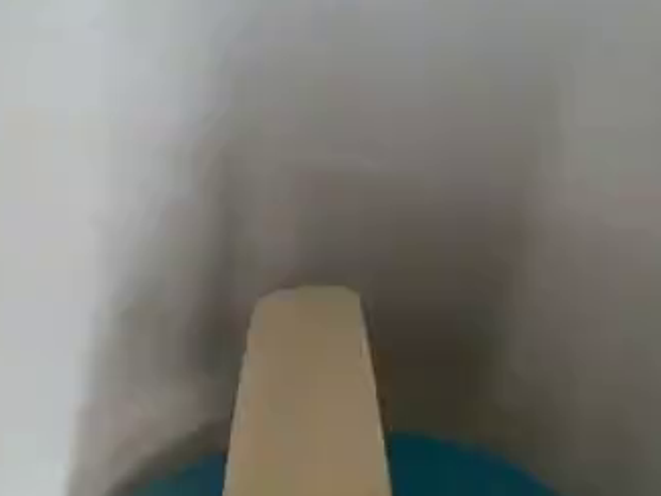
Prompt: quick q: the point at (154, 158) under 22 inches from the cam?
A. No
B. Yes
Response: B.

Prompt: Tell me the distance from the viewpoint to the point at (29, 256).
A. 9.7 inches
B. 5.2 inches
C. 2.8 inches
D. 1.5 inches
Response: A.

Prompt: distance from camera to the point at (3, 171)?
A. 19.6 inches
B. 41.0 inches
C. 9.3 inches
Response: C.

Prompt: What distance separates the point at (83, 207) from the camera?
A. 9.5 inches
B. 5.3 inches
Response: A.

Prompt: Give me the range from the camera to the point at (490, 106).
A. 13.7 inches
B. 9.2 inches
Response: B.

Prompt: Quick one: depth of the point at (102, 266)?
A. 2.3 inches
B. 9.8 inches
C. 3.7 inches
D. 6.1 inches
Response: B.

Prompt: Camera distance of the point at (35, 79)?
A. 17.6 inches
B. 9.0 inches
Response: B.

